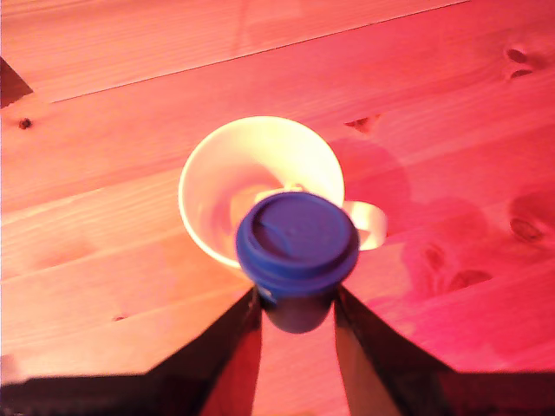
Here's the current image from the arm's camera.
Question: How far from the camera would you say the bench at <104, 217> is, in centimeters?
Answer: 26.7 cm

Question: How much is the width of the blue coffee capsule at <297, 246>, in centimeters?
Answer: 2.8 cm

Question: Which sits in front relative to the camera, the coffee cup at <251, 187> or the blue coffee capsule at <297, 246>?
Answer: the blue coffee capsule

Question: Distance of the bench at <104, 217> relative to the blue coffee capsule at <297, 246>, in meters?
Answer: 0.214 m

